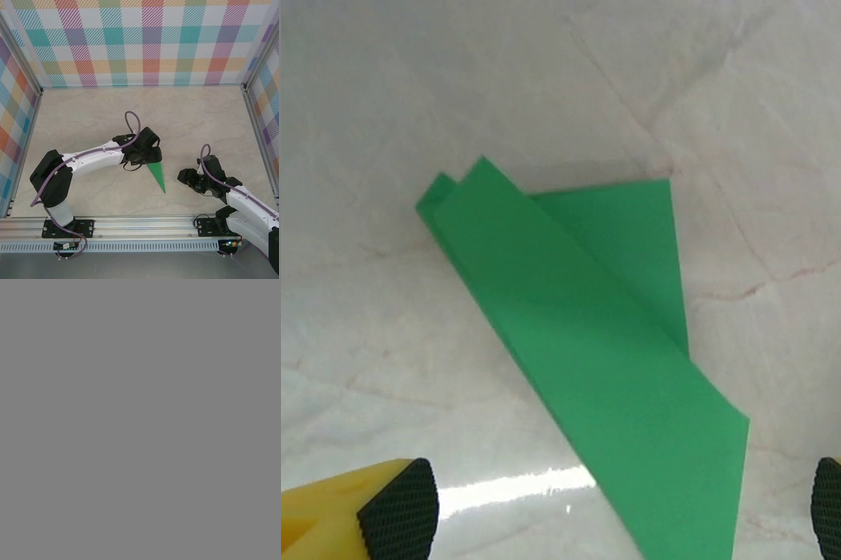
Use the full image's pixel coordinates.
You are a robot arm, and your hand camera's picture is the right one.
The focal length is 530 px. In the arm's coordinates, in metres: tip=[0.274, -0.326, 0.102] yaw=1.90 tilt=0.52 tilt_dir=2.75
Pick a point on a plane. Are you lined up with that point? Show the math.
Plane: at (601, 352)
Spot straight below the gripper: (533, 382)
Error right in the picture: about 0.022 m
Error up in the picture: about 0.009 m
Picture right, in the arm's axes = (cos(yaw), sin(yaw)) = (cos(1.90), sin(1.90)) = (-0.323, 0.946)
Picture up, in the arm's axes = (-sin(yaw), cos(yaw)) = (-0.946, -0.323)
Move = error right * picture right + error up * picture up = 0.022 * (-0.323, 0.946) + 0.009 * (-0.946, -0.323) = (-0.016, 0.018) m
New position = tip + move = (0.274, -0.326) + (-0.016, 0.018) = (0.258, -0.308) m
Distance to move = sqrt((-0.016)^2 + 0.018^2) = 0.024 m
Lined up (within 0.02 m)? 0.024 >= 0.02, so no
